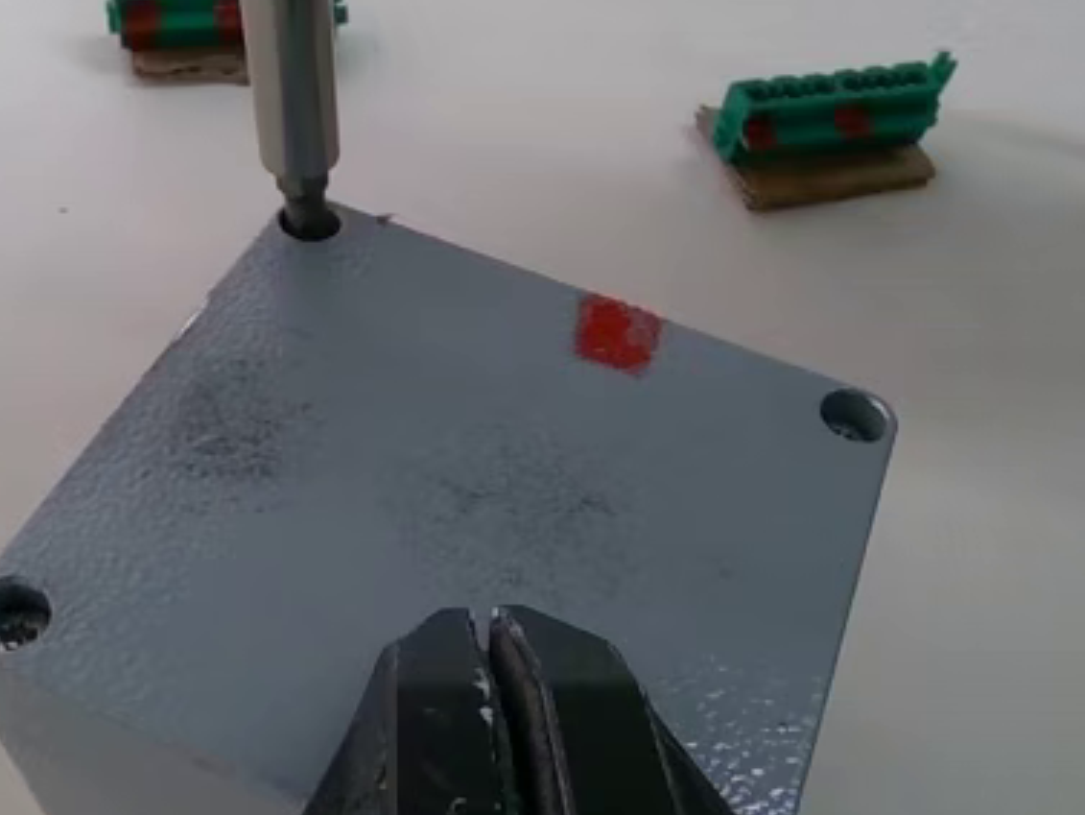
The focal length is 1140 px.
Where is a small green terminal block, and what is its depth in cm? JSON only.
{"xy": [850, 110], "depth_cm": 23.2}
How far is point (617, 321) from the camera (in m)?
0.126
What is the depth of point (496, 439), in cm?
12.0
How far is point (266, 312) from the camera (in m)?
0.126
